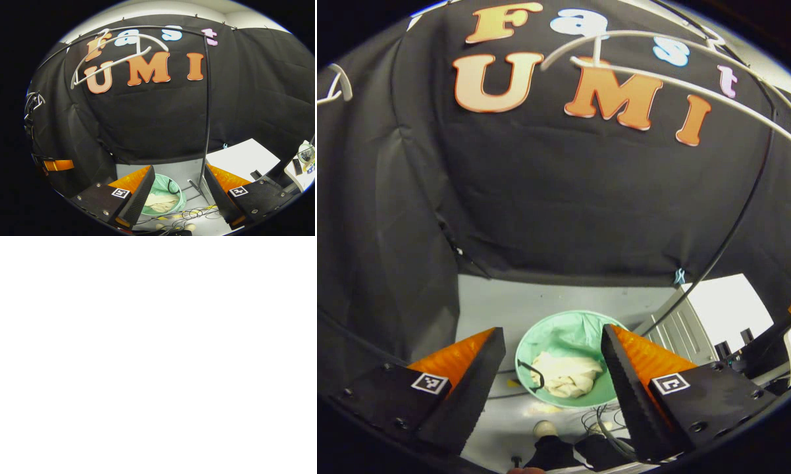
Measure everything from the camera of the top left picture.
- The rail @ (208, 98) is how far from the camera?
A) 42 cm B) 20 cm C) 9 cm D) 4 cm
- A) 42 cm
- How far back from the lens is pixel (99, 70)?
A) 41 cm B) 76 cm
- B) 76 cm
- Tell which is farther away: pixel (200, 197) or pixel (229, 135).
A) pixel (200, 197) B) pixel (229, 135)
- B) pixel (229, 135)
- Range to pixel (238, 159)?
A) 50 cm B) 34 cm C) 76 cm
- A) 50 cm
